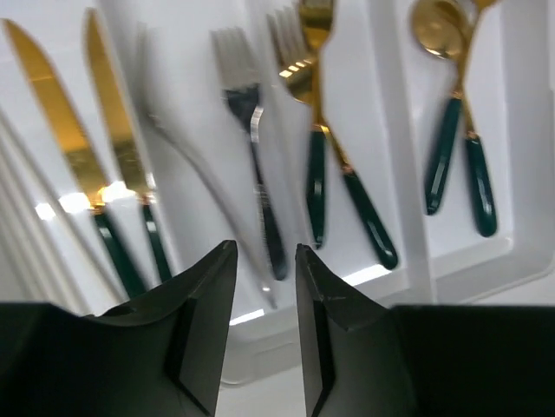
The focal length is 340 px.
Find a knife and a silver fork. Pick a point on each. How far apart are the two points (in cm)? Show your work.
Knife: pixel (66, 126), depth ≈ 20.1 cm
Silver fork: pixel (239, 76), depth ≈ 21.0 cm
Offset across the image ≈ 10.7 cm
Depth offset = 21.0 - 20.1 = 0.9 cm
Total distance = √(offset across the image² + depth offset²) = √(10.7² + 0.9²) = 10.7 cm
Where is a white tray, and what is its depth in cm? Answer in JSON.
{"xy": [386, 87], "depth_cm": 23.0}
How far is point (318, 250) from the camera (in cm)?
24.8
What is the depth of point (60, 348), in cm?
3.9
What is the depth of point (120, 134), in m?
0.21
